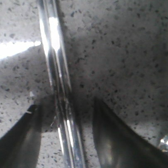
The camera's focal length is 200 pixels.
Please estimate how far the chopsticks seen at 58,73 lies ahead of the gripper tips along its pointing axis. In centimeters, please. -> The approach-axis offset between the TCP and the chopsticks seen at 58,73 is 0.9cm.
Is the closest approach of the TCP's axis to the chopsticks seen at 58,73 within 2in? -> yes
